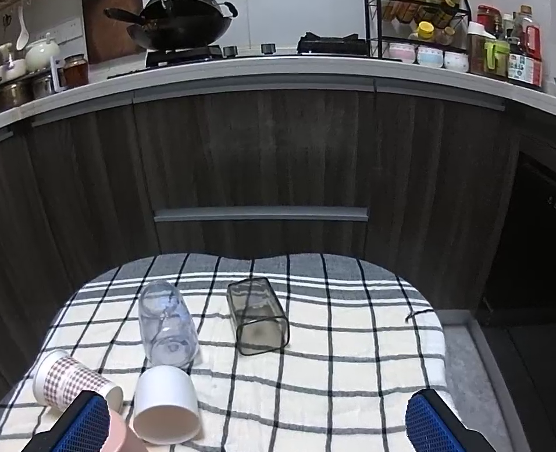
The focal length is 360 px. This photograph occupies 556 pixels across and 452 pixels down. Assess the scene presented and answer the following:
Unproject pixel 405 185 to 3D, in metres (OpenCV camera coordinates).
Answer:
(0.329, -0.113, 0.894)

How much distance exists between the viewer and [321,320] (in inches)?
18.95

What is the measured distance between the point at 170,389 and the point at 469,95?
0.889 metres

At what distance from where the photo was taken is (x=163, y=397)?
0.291m

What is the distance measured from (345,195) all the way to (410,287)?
416 millimetres

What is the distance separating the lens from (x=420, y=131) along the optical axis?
824mm

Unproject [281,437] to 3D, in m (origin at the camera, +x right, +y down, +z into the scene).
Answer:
(0.006, 0.213, 0.319)

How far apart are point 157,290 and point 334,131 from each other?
0.589 m

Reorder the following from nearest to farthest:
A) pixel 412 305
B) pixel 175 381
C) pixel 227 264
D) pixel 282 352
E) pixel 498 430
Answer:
1. pixel 175 381
2. pixel 282 352
3. pixel 412 305
4. pixel 227 264
5. pixel 498 430

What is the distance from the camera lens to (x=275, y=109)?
2.720ft

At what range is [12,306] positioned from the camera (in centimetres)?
79.4

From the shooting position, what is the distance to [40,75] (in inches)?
44.52

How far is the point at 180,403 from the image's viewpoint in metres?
0.291

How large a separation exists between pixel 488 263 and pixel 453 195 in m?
0.249

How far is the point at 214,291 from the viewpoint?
21.54 inches

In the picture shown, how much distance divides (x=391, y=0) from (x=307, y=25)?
1.142ft

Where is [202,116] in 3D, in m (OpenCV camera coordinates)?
(-0.180, -0.273, 0.843)

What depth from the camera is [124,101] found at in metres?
0.823

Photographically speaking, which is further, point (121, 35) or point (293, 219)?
point (121, 35)

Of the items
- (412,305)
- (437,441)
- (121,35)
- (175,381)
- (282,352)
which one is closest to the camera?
(437,441)

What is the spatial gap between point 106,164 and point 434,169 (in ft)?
2.856

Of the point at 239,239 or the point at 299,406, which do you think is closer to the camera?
the point at 299,406

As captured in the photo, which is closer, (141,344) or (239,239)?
(141,344)
